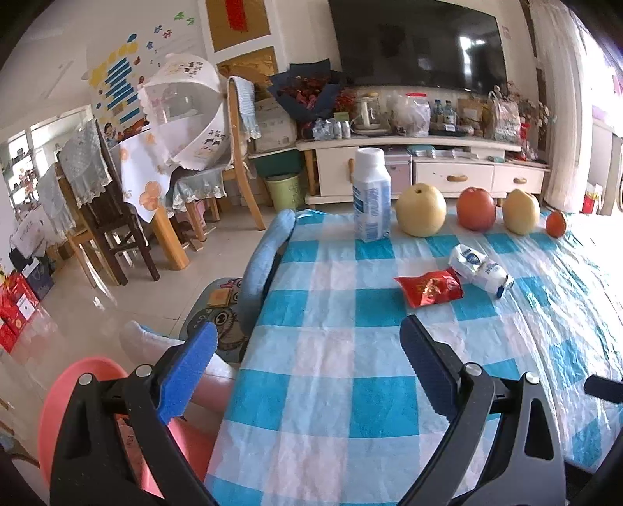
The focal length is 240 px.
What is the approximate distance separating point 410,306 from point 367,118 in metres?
1.187

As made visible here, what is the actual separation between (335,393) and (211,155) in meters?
1.266

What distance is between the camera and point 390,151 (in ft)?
3.939

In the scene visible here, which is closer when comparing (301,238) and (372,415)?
(372,415)

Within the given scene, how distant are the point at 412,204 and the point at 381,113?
1147 mm

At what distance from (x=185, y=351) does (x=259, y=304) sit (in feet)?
0.754

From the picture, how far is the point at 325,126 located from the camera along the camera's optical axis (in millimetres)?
1131

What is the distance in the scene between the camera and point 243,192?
126.9 centimetres

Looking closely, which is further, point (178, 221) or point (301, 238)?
point (178, 221)

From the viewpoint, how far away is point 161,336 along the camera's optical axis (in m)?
0.231

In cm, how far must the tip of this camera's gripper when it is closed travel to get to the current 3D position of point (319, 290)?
15.7

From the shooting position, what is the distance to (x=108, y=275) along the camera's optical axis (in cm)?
134.0

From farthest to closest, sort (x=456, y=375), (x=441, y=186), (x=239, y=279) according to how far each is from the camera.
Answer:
(x=441, y=186) → (x=239, y=279) → (x=456, y=375)

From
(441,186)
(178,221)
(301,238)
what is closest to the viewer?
(301,238)

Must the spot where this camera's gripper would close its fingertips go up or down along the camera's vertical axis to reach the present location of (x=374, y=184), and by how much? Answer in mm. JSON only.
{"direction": "up", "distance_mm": 127}

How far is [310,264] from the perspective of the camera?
0.330 m

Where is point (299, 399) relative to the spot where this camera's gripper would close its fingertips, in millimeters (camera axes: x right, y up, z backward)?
(-7, -89, -47)

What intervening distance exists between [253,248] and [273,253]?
0.944 metres

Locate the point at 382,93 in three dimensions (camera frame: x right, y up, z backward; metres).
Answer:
(0.466, 1.008, -1.196)

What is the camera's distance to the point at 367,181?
29.8 cm

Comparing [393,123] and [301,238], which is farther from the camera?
[393,123]

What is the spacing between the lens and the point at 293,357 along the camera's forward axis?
0.214 m

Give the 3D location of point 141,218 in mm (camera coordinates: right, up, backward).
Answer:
(-883, 189, -1032)

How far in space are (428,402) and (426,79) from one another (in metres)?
1.655

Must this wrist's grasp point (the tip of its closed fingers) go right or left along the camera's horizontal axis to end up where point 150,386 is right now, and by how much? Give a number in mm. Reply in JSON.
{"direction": "left", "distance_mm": 52}

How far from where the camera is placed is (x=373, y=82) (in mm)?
1148

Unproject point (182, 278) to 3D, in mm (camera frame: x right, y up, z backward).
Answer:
(-672, -128, -1151)
